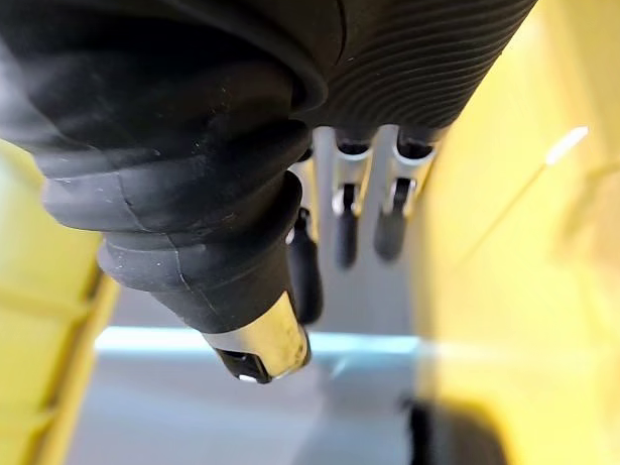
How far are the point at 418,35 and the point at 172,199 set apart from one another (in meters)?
0.05

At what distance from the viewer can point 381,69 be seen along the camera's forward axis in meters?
0.07

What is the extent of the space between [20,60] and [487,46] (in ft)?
0.26

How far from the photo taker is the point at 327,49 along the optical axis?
0.184 ft

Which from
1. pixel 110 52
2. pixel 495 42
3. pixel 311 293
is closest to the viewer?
pixel 110 52

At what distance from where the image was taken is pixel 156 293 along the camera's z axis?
0.230ft

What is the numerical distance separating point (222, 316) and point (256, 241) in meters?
0.03

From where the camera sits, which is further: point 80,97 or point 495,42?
point 495,42

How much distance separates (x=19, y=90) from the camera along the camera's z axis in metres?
0.04

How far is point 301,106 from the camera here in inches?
2.61

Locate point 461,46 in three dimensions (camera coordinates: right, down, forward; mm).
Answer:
(30, -37, 63)

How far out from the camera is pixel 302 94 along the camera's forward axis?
63mm

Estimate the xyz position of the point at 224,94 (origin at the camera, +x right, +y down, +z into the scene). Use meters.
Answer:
(-0.014, -0.022, 0.049)

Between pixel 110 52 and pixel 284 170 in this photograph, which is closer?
pixel 110 52

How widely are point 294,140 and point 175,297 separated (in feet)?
0.15

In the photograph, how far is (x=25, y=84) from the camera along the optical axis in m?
0.04

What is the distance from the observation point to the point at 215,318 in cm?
7.9

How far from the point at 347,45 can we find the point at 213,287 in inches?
2.27

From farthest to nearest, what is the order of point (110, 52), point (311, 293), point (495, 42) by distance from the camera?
point (311, 293)
point (495, 42)
point (110, 52)

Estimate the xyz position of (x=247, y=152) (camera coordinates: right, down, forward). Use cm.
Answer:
(-1.2, -1.5, 5.7)

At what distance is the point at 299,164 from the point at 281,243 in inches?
2.81

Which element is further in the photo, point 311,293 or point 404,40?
point 311,293

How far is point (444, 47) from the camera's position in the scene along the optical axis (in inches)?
2.46
